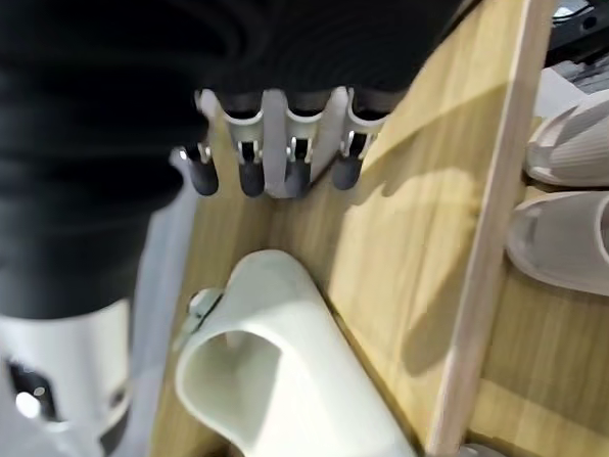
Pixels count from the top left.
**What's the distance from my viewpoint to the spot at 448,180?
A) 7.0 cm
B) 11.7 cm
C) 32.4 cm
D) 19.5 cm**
B) 11.7 cm

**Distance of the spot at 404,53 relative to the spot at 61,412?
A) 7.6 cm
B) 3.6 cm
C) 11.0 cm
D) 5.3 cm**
C) 11.0 cm

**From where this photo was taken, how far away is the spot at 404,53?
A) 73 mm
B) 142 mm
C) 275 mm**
A) 73 mm

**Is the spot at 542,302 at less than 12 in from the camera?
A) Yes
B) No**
B) No

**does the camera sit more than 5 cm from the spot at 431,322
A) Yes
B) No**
A) Yes

